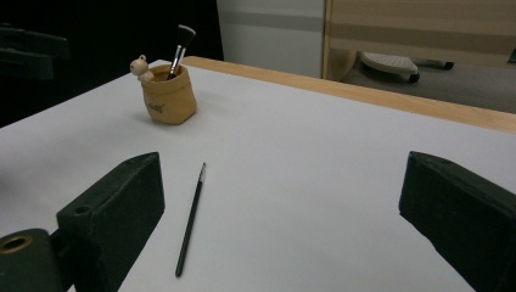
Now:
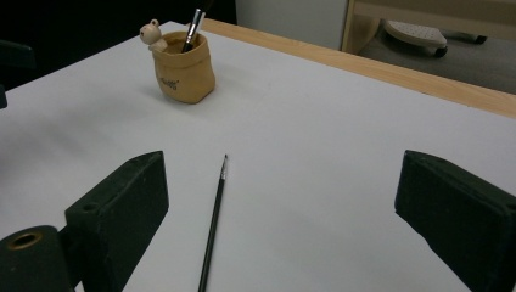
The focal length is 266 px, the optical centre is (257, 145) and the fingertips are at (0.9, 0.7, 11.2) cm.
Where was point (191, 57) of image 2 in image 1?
[174, 84]
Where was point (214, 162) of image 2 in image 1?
[194, 170]
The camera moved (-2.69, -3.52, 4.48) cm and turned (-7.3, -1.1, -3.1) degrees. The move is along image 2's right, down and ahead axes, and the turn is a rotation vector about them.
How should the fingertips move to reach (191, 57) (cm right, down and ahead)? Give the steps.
Same point in image 1: (174, 84)
Lens distortion: small
Corrected for the turn = (174, 84) rotated by (7.3, 1.1, 3.1) degrees = (181, 43)
Shift in y = 43 - 57 = -14 px
Pixels from centre = 43 - 145 = -102 px
Depth = (focal length * move down - pixels from centre * move ahead) / shift = (266 * (-3.52) - (-102) * 4.48) / (-14) = (-936.32 - (-456.96)) / (-14) = -479.36 / (-14) = 34.2 cm
Right of the camera = (x - centre x) * depth / focal length = (191 - 257) * 34.2 / 266 = -8.5 cm
Down from the camera = (y - centre y) * depth / focal length = (57 - 145) * 34.2 / 266 = -11.3 cm
Offset = (right, down, depth) - fingertips = (-8.5, -11.3, 34.2) - (0.9, 0.7, 11.2) = (-9.4, -12.0, 23.0) cm
Would closing now pinch that exact spot? no
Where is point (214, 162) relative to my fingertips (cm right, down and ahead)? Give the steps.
Same point in image 1: (194, 170)
Lens distortion: small
Corrected for the turn = (194, 170) rotated by (7.3, 1.1, 3.1) degrees = (199, 133)
Shift in y = 133 - 162 = -29 px
Pixels from centre = 133 - 145 = -12 px
Depth = (focal length * move down - pixels from centre * move ahead) / shift = (266 * (-3.52) - (-12) * 4.48) / (-29) = (-936.32 - (-53.76)) / (-29) = -882.56 / (-29) = 30.4 cm
Right of the camera = (x - centre x) * depth / focal length = (214 - 257) * 30.4 / 266 = -4.9 cm
Down from the camera = (y - centre y) * depth / focal length = (162 - 145) * 30.4 / 266 = 1.9 cm
Offset = (right, down, depth) - fingertips = (-4.9, 1.9, 30.4) - (0.9, 0.7, 11.2) = (-5.8, 1.2, 19.2) cm
Would closing now pinch that exact spot? no
